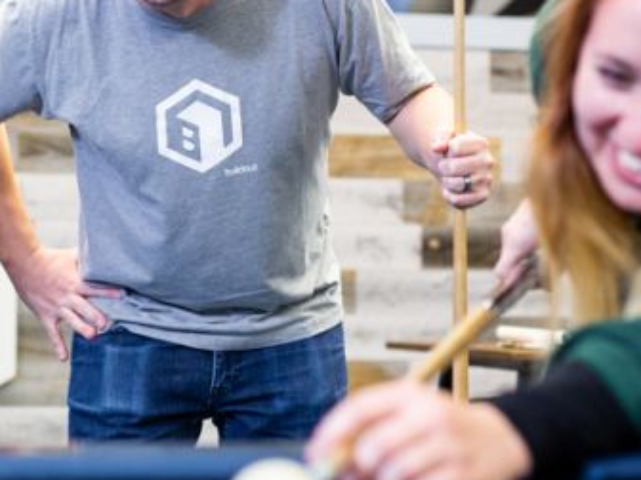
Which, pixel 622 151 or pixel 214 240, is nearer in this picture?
pixel 622 151

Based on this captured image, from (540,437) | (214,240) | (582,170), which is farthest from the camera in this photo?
(214,240)

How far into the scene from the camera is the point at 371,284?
4913 millimetres

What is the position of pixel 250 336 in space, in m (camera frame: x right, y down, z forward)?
(-0.10, 0.14, 2.44)

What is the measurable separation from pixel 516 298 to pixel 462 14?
821 mm

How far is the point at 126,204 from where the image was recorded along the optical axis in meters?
2.45

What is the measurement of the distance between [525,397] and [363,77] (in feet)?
4.35

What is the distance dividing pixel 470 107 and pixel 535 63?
3.19 meters

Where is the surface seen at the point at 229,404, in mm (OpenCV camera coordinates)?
(-131, 237, 2471)

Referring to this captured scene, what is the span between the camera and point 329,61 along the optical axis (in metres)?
2.49

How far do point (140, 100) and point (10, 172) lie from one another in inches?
15.1

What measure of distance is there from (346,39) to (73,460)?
52.4 inches

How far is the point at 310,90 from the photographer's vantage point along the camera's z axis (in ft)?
8.06

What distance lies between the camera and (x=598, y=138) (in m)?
1.44

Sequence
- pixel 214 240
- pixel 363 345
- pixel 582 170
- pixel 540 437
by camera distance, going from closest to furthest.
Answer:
1. pixel 540 437
2. pixel 582 170
3. pixel 214 240
4. pixel 363 345

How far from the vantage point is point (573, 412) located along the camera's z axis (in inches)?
48.7

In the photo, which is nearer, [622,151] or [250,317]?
[622,151]

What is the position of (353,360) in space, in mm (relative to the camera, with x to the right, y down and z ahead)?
(92, 339, 4855)

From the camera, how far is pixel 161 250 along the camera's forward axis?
241cm

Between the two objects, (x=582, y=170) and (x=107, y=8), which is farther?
(x=107, y=8)

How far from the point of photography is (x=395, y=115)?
2609 millimetres

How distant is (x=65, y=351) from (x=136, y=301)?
0.18 meters

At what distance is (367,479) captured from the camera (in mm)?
1216
